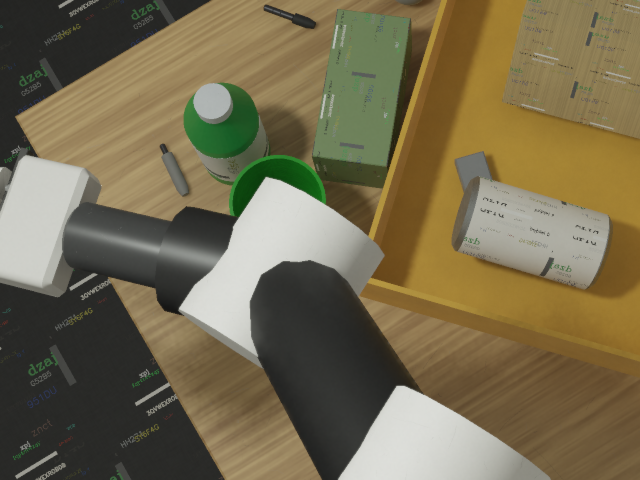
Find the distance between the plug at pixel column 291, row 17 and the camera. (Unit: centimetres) 129.0 centimetres
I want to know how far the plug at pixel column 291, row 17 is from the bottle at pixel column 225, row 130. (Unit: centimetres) 18.6 centimetres
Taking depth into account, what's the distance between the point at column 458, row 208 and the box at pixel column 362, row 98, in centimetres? 13.4 centimetres
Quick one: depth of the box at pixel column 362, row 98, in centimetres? 119.7 centimetres
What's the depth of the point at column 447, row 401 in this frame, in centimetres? 121.0 centimetres
